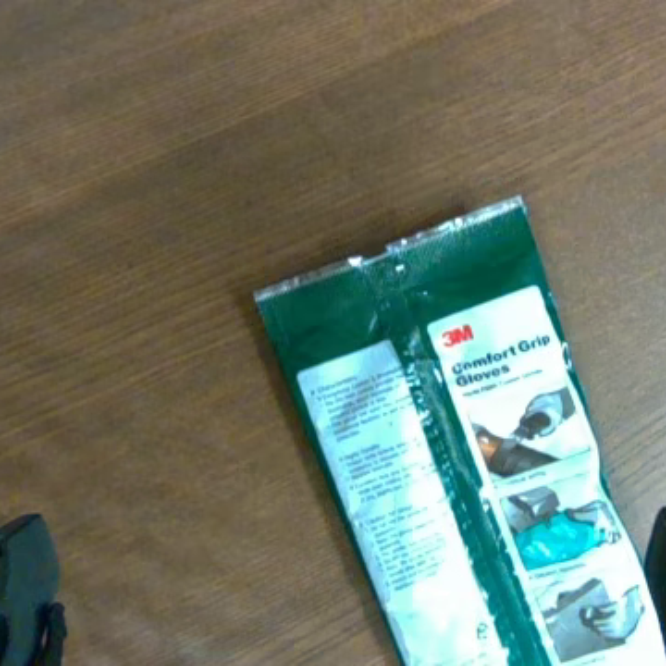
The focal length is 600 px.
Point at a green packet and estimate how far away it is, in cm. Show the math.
Location: (417, 332)
Opposite edges: (342, 513), (591, 430)
Size in pixels = √((591 - 342)² + (513 - 430)²) = 262 px
True size ≈ 13.2 cm
Depth = focal length · true size / size in pixels = 600 · 13.2 / 262 = 30.2 cm
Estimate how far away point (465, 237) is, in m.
0.30
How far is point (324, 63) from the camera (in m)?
0.32
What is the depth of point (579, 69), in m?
0.33
